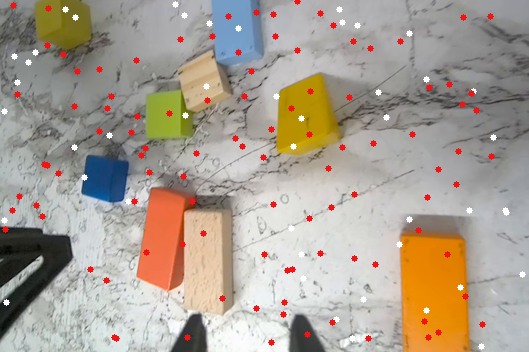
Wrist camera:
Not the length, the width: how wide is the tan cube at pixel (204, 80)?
Roughly 33 mm.
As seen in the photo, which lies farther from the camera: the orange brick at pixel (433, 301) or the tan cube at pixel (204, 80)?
The tan cube.
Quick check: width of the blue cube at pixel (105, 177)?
Roughly 33 mm.
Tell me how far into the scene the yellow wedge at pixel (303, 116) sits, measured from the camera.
Roughly 182 mm.
